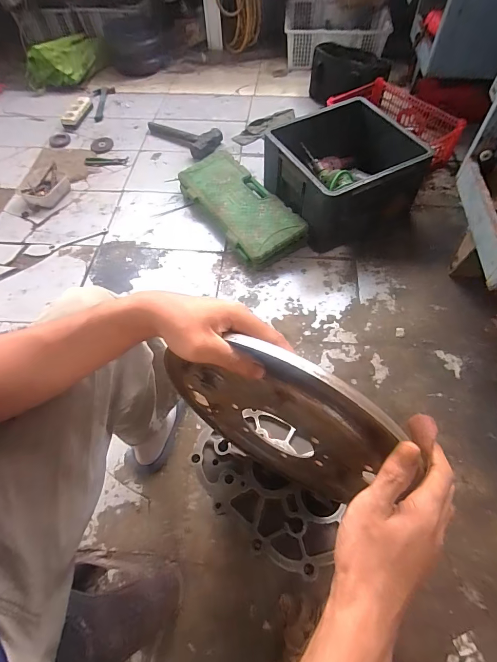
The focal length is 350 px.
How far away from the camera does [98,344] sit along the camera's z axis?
0.311m

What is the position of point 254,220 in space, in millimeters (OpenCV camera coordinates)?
(18, -336, 1069)

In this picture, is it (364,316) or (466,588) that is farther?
(364,316)

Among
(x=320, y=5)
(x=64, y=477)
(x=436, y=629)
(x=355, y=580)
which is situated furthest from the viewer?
(x=320, y=5)

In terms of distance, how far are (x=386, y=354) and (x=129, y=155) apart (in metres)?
1.204

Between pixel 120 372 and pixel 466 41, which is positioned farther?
pixel 466 41

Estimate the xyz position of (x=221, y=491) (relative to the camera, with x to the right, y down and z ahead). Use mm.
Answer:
(-40, 234, 510)

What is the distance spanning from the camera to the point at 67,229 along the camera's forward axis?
1170 mm

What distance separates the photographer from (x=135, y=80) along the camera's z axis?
169.3 centimetres

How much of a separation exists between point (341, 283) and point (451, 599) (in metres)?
0.742

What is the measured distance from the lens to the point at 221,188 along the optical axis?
1.138 m

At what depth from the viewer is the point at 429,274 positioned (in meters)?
1.048

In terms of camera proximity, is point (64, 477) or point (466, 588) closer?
point (64, 477)

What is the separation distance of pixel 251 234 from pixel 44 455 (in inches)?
33.11

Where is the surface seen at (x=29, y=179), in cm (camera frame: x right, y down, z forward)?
(-78.4, -54.3, 125.5)

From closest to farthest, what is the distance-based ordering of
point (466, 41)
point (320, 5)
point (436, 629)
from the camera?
point (436, 629) → point (466, 41) → point (320, 5)

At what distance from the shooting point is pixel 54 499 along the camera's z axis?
370 mm

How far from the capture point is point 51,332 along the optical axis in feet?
1.010

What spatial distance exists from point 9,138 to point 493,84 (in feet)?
6.127

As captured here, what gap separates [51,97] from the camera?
155.2 centimetres

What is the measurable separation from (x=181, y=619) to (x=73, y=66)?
210.0 cm

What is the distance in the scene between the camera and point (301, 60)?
1706mm

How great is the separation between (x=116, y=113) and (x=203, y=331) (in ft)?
5.482
